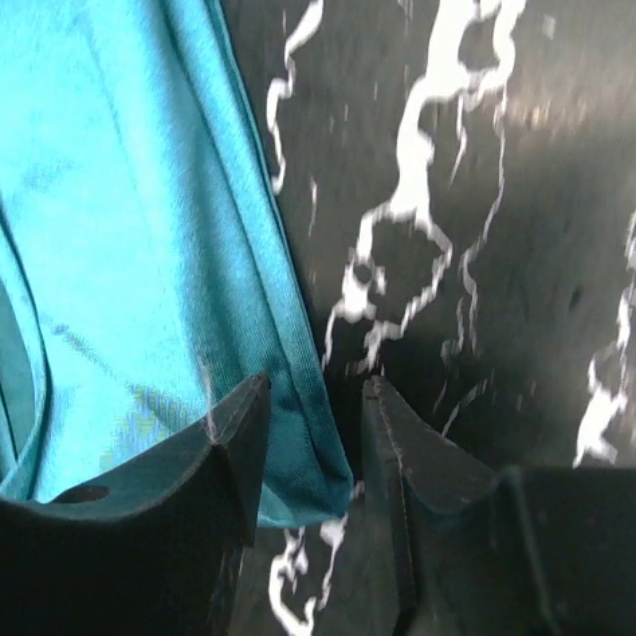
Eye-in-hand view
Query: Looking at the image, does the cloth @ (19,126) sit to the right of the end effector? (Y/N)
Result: N
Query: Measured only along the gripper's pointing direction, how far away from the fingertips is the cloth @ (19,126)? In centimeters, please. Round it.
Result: 7 cm
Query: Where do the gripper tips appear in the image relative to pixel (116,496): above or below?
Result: above
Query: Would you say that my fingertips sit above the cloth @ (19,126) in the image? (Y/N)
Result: N
